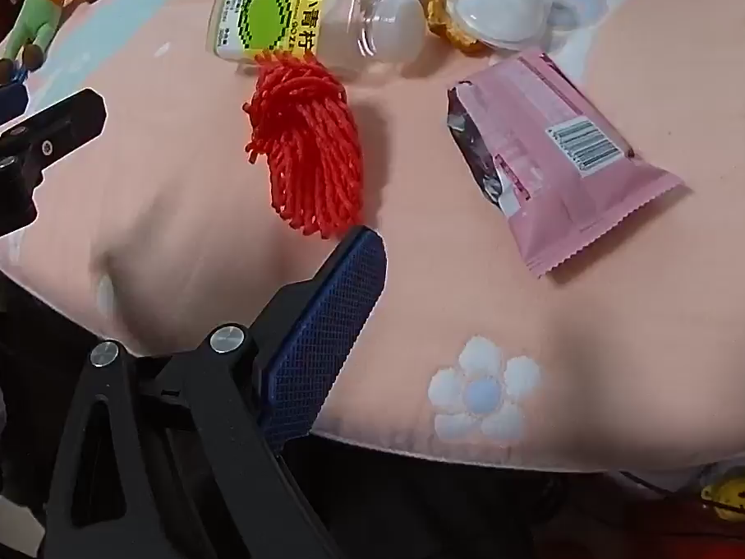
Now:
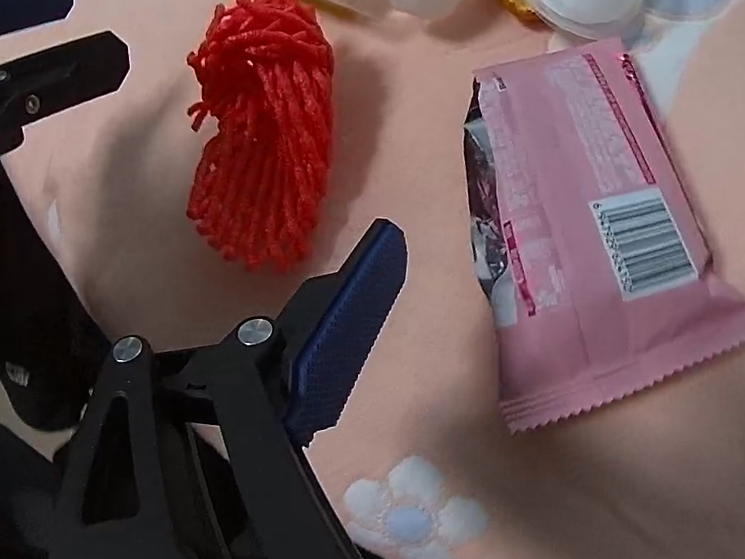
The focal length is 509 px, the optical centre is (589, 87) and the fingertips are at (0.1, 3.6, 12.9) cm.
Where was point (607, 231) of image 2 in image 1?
[560, 141]
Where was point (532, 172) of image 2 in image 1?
[506, 124]
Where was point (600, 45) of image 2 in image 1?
[526, 52]
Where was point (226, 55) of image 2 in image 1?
[274, 100]
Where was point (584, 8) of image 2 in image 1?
[510, 31]
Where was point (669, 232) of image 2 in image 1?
[599, 135]
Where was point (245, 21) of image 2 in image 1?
[285, 74]
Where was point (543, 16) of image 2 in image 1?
[484, 41]
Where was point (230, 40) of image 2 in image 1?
[277, 88]
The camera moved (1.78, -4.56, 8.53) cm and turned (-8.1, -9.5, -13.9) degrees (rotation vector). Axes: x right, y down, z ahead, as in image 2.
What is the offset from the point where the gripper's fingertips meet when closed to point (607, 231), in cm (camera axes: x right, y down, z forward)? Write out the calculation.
In image 1: (560, 141)
Lens distortion: small
With the camera's turn undone = (560, 141) rotated by (8.1, 9.5, 13.9) degrees = (640, 71)
Parallax in y = 71 - 231 = -160 px
Pixels from centre = 71 - 87 = -16 px
Depth = (focal length · move down - pixels from centre · move ahead) / parallax = (509 · (-4.56) - (-16) · 8.53) / (-160) = (-2321.04 - (-136.48)) / (-160) = -2184.56 / (-160) = 13.7 cm
Right of the camera ≈ 0.5 cm
Down from the camera ≈ 4.0 cm
Offset = (right, down, depth) - fingertips = (0.5, 4.0, 13.7) - (0.1, 3.6, 12.9) = (0.4, 0.4, 0.8) cm
Between the fingers? maybe
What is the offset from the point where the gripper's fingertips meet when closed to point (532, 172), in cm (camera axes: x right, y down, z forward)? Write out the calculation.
In image 1: (506, 124)
Lens distortion: small
With the camera's turn undone = (506, 124) rotated by (8.1, 9.5, 13.9) degrees = (593, 42)
Parallax in y = 42 - 172 = -130 px
Pixels from centre = 42 - 87 = -45 px
Depth = (focal length · move down - pixels from centre · move ahead) / parallax = (509 · (-4.56) - (-45) · 8.53) / (-130) = (-2321.04 - (-383.85)) / (-130) = -1937.19 / (-130) = 14.9 cm
Right of the camera = (x - centre x) · depth / focal length = (532 - 589) · 14.9 / 509 = -1.7 cm
Down from the camera = (y - centre y) · depth / focal length = (172 - 87) · 14.9 / 509 = 2.5 cm
Offset = (right, down, depth) - fingertips = (-1.7, 2.5, 14.9) - (0.1, 3.6, 12.9) = (-1.8, -1.1, 2.0) cm
Between the fingers? no
